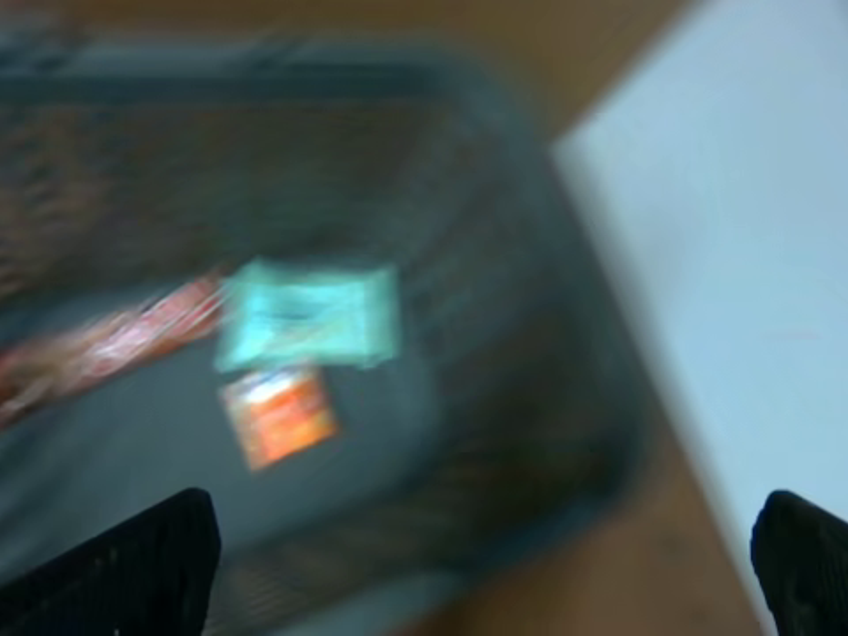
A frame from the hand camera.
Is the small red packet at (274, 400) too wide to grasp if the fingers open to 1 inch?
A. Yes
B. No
A
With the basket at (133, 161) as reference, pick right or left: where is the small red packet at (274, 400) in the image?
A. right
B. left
A
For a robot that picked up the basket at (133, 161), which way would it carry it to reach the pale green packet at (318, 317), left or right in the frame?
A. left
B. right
B
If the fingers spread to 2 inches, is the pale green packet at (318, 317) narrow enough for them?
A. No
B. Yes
A
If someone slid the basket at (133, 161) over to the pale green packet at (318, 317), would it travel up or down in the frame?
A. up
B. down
B
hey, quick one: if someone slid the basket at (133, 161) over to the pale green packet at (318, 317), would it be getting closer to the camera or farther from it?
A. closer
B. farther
B
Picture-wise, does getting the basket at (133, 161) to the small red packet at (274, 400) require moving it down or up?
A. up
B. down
B
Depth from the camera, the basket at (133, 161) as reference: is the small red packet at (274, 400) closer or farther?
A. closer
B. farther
B
